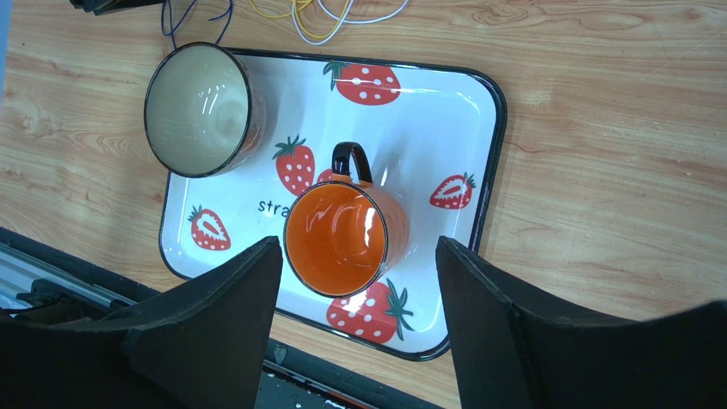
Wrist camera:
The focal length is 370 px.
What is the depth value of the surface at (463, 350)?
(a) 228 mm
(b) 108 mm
b
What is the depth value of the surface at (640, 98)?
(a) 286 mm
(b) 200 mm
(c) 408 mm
a
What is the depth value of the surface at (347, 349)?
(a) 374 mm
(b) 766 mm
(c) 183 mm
a
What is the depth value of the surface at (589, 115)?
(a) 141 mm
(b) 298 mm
b
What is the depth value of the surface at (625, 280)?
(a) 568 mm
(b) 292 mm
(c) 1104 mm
b
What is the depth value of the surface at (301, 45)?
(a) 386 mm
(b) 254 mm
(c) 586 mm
a
